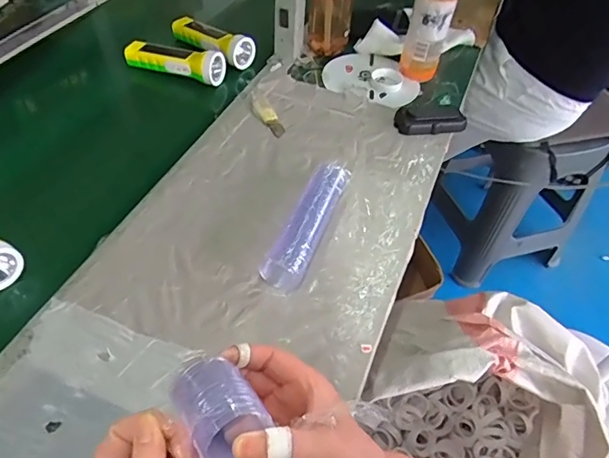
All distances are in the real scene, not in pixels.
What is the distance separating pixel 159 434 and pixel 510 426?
2.796 feet

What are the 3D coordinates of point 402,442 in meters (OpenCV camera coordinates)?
(0.195, 0.425, 0.942)

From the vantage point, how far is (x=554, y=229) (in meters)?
1.36

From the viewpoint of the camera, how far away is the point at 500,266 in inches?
53.88

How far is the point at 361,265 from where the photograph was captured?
1.824 ft

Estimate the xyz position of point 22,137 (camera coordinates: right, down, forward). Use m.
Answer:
(-0.462, -0.149, 0.775)

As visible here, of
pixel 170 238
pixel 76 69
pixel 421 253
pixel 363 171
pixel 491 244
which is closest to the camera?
pixel 170 238

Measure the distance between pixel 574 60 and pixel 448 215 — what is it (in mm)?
616

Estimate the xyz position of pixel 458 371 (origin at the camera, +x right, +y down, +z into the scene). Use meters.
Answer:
(0.216, 0.199, 0.664)

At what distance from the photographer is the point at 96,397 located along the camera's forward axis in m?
0.44

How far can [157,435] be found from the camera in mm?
287

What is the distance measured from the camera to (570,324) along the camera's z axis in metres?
1.51

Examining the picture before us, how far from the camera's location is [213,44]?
2.411 feet

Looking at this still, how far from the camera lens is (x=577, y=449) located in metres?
0.75

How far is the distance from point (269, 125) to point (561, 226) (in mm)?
1045

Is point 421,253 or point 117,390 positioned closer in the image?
point 117,390

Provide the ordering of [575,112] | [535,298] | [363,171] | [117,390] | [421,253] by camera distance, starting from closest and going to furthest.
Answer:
[117,390] < [363,171] < [575,112] < [421,253] < [535,298]

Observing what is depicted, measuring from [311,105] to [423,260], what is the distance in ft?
1.81

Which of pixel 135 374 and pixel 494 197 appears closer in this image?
pixel 135 374

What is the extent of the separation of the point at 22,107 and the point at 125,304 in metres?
0.48

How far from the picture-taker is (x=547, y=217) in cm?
136.8

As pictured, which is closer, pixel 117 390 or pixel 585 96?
pixel 117 390

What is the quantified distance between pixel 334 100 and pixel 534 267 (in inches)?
38.25
